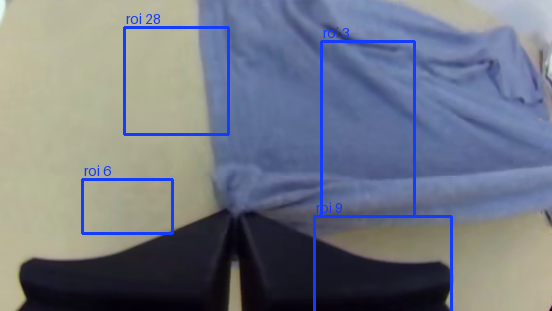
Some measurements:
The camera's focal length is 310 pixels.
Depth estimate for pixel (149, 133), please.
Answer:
20.9 cm, roughly.
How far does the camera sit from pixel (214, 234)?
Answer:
It's about 7.8 cm away.
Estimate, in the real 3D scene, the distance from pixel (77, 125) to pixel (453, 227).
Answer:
That's roughly 34.7 cm.
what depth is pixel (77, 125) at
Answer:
Around 19.3 cm.
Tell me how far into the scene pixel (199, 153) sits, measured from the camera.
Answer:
It's 21.6 cm away.
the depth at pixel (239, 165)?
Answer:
Roughly 20.8 cm from the viewpoint.
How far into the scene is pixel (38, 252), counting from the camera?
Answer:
16.0 cm, roughly.
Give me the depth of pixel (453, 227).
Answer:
Close to 26.8 cm.
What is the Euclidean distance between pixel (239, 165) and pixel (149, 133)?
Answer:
It comes to 7.0 cm.
